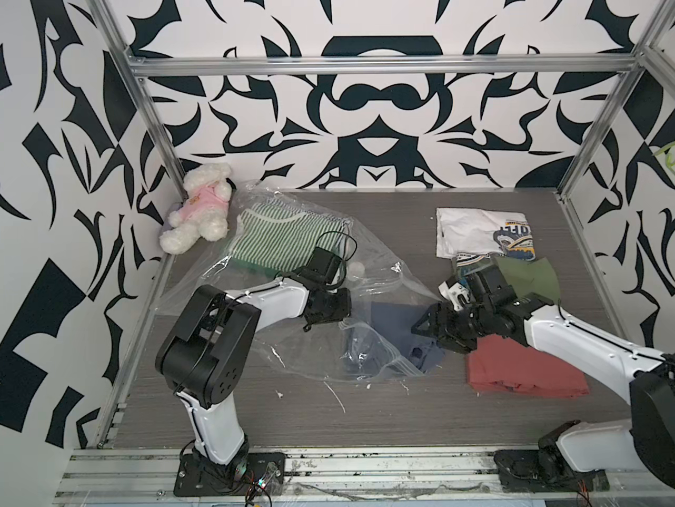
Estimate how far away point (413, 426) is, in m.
0.811
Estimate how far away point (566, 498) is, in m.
0.730
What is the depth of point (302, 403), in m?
0.846
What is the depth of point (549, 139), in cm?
113.5
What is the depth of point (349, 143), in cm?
113.3
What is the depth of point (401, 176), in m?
1.241
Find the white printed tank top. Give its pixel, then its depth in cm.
(459, 231), 111.0 cm
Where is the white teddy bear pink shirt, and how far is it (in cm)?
(204, 213), 104.4 cm
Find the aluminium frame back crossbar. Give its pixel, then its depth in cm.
(381, 64), 97.6 cm
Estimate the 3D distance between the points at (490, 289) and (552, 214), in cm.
64.5
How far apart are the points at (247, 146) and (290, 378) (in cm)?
65.0
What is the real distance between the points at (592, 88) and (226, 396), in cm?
107.8
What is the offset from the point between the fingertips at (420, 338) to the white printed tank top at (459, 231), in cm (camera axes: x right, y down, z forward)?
14.8, -22.6, 27.1
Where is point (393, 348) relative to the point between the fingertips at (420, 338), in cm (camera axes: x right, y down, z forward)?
-6.1, 1.4, -2.4
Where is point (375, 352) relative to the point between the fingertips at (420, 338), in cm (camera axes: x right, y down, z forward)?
-9.6, 3.5, 2.0
